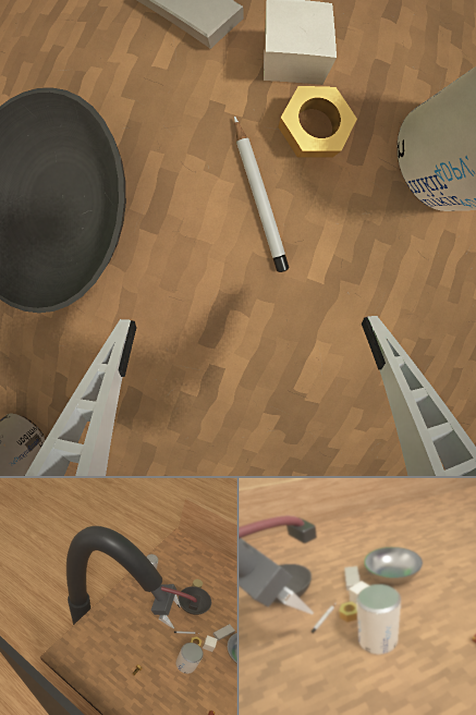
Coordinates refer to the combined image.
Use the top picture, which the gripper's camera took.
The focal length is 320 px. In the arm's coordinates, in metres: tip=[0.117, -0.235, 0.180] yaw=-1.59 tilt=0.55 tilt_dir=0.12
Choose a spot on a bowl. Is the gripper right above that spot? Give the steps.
Bowl: at (42, 199)
Spot straight below the gripper: (252, 281)
Error right in the picture ≈ -0.145 m
Error up in the picture ≈ 0.050 m
Picture right, in the arm's axes = (cos(yaw), sin(yaw)) = (cos(-1.59), sin(-1.59)) = (-0.019, -1.000)
Picture up, in the arm's axes = (-sin(yaw), cos(yaw)) = (1.000, -0.019)
Move = error right × picture right + error up × picture up = -0.145 × (-0.019, -1.000) + 0.050 × (1.000, -0.019) = (0.053, 0.144) m
New position = tip + move = (0.117, -0.235) + (0.053, 0.144) = (0.170, -0.091) m
Length of the move = √(0.053² + 0.144²) = 0.153 m
Lined up (within 0.02 m)? 0.153 ≥ 0.02, so no
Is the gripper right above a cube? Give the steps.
Cube: at (298, 40)
Spot straight below the gripper: (252, 281)
Error right in the picture ≈ 0.025 m
Error up in the picture ≈ 0.134 m
Picture right, in the arm's axes = (cos(yaw), sin(yaw)) = (cos(-1.59), sin(-1.59)) = (-0.019, -1.000)
Picture up, in the arm's axes = (-sin(yaw), cos(yaw)) = (1.000, -0.019)
Move = error right × picture right + error up × picture up = 0.025 × (-0.019, -1.000) + 0.134 × (1.000, -0.019) = (0.134, -0.028) m
New position = tip + move = (0.117, -0.235) + (0.134, -0.028) = (0.251, -0.263) m
Length of the move = √(0.134² + (-0.028)²) = 0.137 m
Lined up (within 0.02 m)? 0.137 ≥ 0.02, so no
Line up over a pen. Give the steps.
Pen: at (262, 199)
Spot straight below the gripper: (252, 281)
Error right in the picture ≈ 0.005 m
Error up in the picture ≈ 0.049 m
Picture right, in the arm's axes = (cos(yaw), sin(yaw)) = (cos(-1.59), sin(-1.59)) = (-0.019, -1.000)
Picture up, in the arm's axes = (-sin(yaw), cos(yaw)) = (1.000, -0.019)
Move = error right × picture right + error up × picture up = 0.005 × (-0.019, -1.000) + 0.049 × (1.000, -0.019) = (0.049, -0.006) m
New position = tip + move = (0.117, -0.235) + (0.049, -0.006) = (0.166, -0.241) m
Length of the move = √(0.049² + (-0.006)²) = 0.049 m
Lined up to begin with (within 0.02 m)? 0.049 ≥ 0.02, so no
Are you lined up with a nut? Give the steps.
Nut: at (321, 104)
Spot straight below the gripper: (252, 281)
Error right in the picture ≈ 0.042 m
Error up in the picture ≈ 0.106 m
Picture right, in the arm's axes = (cos(yaw), sin(yaw)) = (cos(-1.59), sin(-1.59)) = (-0.019, -1.000)
Picture up, in the arm's axes = (-sin(yaw), cos(yaw)) = (1.000, -0.019)
Move = error right × picture right + error up × picture up = 0.042 × (-0.019, -1.000) + 0.106 × (1.000, -0.019) = (0.105, -0.044) m
New position = tip + move = (0.117, -0.235) + (0.105, -0.044) = (0.222, -0.279) m
Length of the move = √(0.105² + (-0.044)²) = 0.114 m
Lined up (within 0.02 m)? 0.114 ≥ 0.02, so no
